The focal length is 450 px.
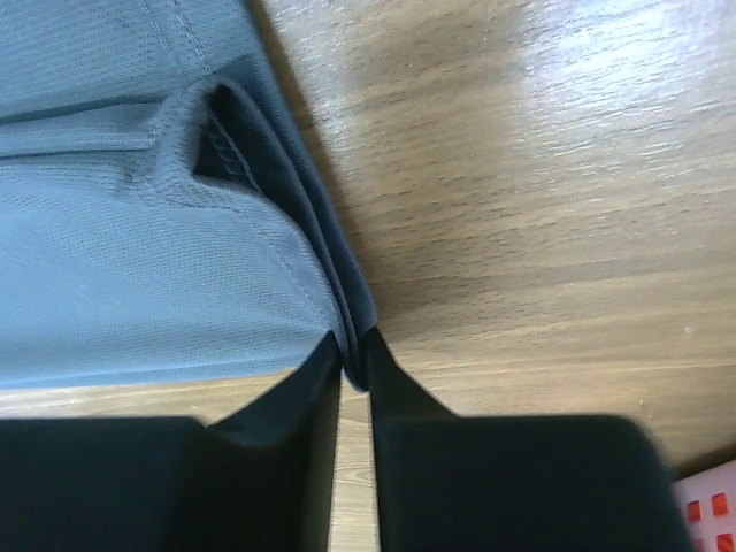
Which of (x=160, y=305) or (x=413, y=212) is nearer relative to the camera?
(x=413, y=212)

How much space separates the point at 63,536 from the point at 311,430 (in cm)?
4.6

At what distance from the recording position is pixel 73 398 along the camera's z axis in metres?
0.225

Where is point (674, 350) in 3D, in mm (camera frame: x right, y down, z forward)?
(91, 21, 134)

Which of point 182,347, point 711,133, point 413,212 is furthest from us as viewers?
point 182,347

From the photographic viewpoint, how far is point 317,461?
0.259ft

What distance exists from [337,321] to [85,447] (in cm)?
10.0

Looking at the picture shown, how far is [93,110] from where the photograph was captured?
105mm

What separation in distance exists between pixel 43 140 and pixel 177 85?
1.60 inches

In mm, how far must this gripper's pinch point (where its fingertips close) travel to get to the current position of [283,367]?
34

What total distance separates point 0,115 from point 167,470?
12.2 cm

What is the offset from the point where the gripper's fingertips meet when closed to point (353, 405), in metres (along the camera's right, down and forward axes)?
(-0.001, 0.033, 0.039)

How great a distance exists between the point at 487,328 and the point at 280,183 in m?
0.076

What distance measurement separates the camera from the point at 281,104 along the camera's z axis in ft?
0.310

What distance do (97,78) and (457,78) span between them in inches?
3.11

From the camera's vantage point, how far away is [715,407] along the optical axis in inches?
5.95

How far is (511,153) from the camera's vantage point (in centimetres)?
9.6

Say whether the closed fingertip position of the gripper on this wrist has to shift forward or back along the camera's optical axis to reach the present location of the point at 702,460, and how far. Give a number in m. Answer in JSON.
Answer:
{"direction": "forward", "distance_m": 0.028}

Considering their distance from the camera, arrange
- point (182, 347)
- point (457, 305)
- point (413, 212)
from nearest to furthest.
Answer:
point (413, 212), point (457, 305), point (182, 347)

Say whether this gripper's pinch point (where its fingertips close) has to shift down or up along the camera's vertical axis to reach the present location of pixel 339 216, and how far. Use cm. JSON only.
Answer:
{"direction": "up", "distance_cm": 3.5}

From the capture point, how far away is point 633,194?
99mm

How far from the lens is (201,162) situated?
0.102m

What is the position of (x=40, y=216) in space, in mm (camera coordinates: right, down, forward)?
(-95, -18, 128)

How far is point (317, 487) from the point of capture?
7.9cm

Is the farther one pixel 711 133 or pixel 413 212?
pixel 413 212

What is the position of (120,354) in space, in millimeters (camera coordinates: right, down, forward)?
(-99, 30, 176)
